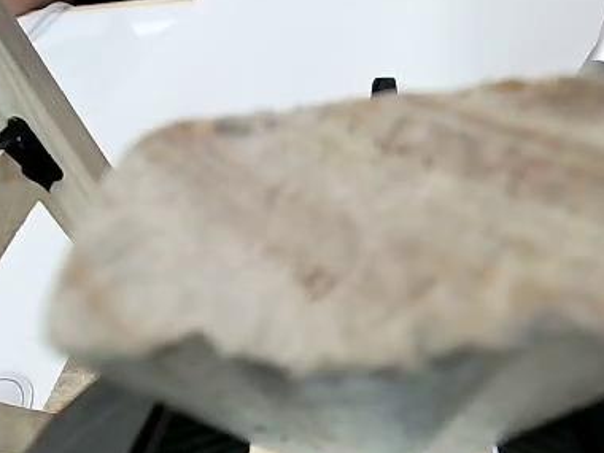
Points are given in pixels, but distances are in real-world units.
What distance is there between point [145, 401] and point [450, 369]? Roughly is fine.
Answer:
4 cm
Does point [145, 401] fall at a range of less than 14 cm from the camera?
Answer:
Yes
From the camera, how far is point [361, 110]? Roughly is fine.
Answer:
6 cm
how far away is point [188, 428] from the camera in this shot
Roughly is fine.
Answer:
7 cm
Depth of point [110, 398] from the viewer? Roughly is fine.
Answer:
6 cm
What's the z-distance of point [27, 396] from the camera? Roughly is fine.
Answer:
30 cm
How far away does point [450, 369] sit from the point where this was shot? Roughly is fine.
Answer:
4 cm
